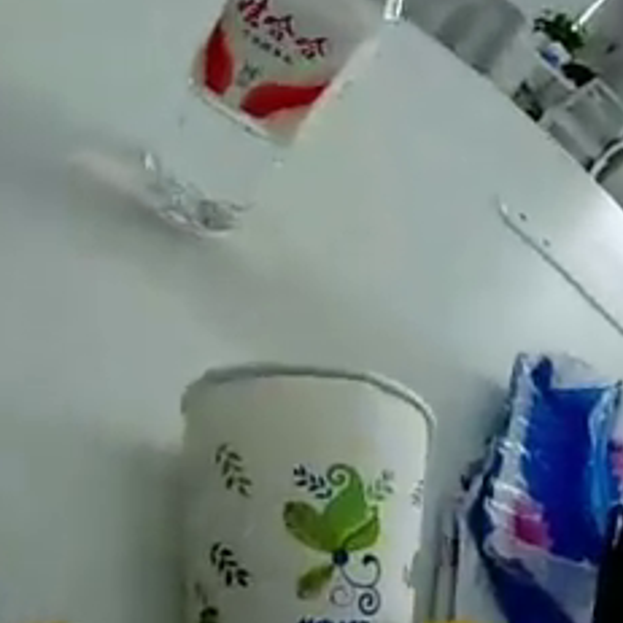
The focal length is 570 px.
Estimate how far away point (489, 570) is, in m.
0.206
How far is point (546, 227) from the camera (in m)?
0.514
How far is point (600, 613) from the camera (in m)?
0.172
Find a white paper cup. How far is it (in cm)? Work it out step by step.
Pixel: (303, 462)
Edge pixels: (184, 536), (419, 540)
Span in pixels = sqrt((419 - 184)^2 + (540 - 536)^2) = 235 px
Physical span ≈ 5.7 cm
Distance from the camera = focal length * physical span / span in pixels = 570 * 5.7 / 235 = 13.8 cm
